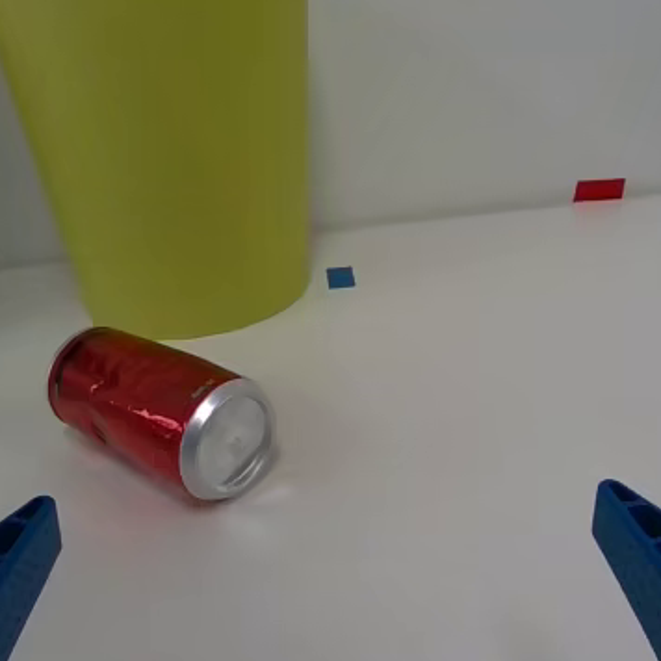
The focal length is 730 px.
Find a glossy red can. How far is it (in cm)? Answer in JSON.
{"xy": [164, 413], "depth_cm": 29.2}
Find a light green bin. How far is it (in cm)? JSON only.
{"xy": [162, 121], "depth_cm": 38.9}
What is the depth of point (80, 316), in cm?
49.7
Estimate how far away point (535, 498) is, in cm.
29.4
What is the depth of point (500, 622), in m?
0.240
